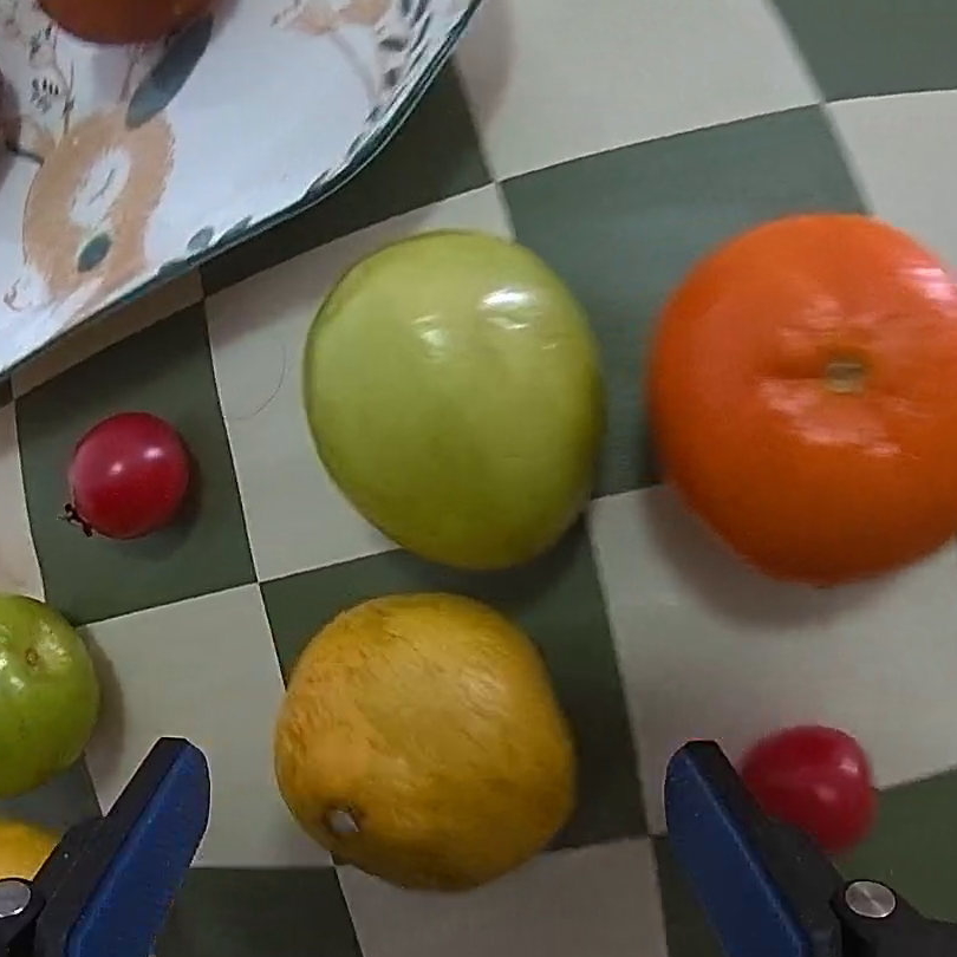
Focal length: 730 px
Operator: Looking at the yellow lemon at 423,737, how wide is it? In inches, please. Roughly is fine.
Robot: around 2 in
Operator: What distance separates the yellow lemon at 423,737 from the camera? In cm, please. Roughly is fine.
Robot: around 11 cm
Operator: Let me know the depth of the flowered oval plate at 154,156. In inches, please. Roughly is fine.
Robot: around 7 in
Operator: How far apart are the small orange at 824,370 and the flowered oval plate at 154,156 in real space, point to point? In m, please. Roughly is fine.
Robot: around 0.18 m
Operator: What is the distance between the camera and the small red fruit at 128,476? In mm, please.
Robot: around 160 mm
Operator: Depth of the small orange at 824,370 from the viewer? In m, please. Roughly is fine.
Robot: around 0.09 m
